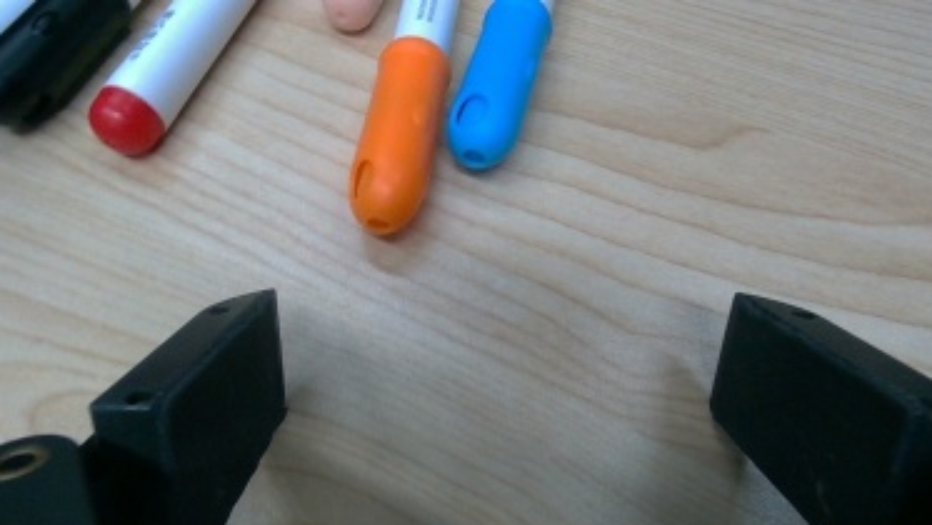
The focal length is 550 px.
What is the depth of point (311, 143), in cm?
13.2
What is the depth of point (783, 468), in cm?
7.5
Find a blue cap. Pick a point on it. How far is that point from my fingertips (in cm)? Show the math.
Where the fingertips would meet: at (486, 331), depth ≈ 11.2 cm
Blue cap: at (485, 118), depth ≈ 11.7 cm
Forward = object depth − fingertip depth = 11.7 − 11.2 = 0.5 cm
Right of the fingertips ≈ 0.0 cm
Down from the fingertips ≈ -4.5 cm
Straight-line distance = √(forward² + right² + down²) = √(0.5² + 0.0² + (-4.5)²) = 4.5 cm
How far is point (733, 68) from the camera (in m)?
0.143
